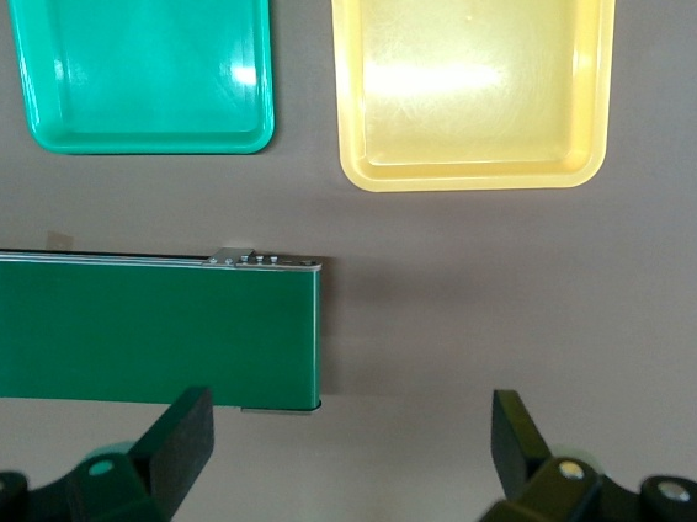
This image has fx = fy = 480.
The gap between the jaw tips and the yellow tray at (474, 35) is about 0.412 m.
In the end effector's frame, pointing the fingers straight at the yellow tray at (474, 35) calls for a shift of 0.100 m to the right and 0.216 m up.
